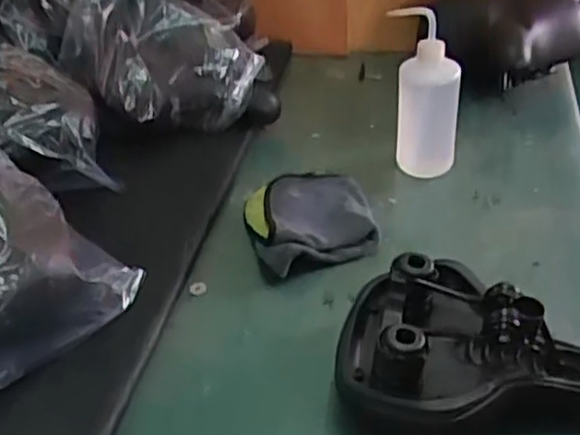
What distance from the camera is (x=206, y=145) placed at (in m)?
0.93

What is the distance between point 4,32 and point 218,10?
0.31 meters

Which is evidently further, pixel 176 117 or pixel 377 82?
pixel 377 82

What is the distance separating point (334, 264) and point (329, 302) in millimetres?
50

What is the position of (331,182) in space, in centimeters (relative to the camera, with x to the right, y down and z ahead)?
(4.9, -4.2, 85.5)

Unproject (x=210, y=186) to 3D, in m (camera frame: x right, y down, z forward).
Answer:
(-0.095, -0.037, 0.872)

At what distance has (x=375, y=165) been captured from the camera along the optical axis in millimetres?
906

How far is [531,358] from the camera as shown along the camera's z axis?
57.0 cm

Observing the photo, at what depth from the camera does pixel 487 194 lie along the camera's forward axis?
0.86m

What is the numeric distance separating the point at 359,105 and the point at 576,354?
0.56 meters

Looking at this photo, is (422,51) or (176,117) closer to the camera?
(422,51)

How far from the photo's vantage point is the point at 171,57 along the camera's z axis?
927mm

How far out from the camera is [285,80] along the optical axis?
1.10m

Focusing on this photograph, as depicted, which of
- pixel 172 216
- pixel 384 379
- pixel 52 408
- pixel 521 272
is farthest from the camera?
pixel 172 216

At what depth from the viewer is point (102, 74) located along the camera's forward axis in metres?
0.94

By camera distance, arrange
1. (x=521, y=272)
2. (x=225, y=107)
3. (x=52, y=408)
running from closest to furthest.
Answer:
(x=52, y=408) → (x=521, y=272) → (x=225, y=107)

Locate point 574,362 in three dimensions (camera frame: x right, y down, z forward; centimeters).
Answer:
(23.5, 12.0, 59.1)

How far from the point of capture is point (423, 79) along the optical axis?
82.1cm

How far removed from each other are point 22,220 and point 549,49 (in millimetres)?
816

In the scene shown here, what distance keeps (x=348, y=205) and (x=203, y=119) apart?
0.788ft

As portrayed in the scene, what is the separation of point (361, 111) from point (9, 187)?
52.6 cm

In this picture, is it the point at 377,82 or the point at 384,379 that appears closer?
the point at 384,379

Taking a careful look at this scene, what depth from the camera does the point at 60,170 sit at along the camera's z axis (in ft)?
2.76
